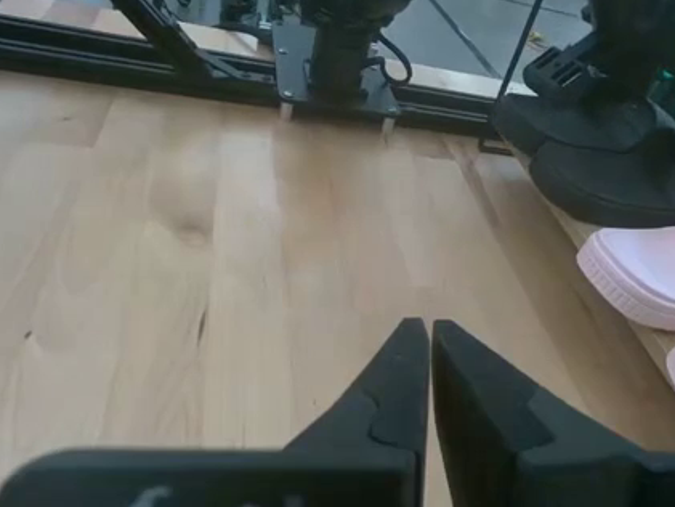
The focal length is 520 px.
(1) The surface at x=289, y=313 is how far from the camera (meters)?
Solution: About 0.336 meters.
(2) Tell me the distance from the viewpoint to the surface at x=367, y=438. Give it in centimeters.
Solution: About 6.1 centimeters.
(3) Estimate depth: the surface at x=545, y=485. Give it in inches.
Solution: About 2.1 inches.
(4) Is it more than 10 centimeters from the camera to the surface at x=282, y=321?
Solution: Yes.
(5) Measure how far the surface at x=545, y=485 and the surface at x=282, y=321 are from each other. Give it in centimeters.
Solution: About 28.4 centimeters.
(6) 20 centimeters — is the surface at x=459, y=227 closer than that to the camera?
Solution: No.
